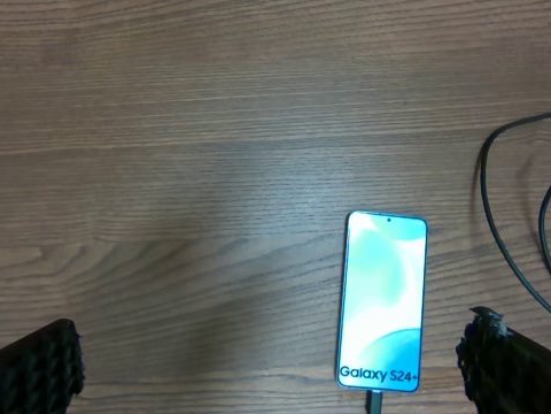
Input: Would the spot at (74, 120) be more than 60 cm from the camera in this shot? Reply YES or NO.
Output: NO
Input: Estimate how far from the lens the spot at (339, 363) is. Answer in centimetres.
Output: 33.7 cm
Input: What depth would a depth sensor at the camera report for the spot at (403, 372), in centimetres?
Output: 33.8 cm
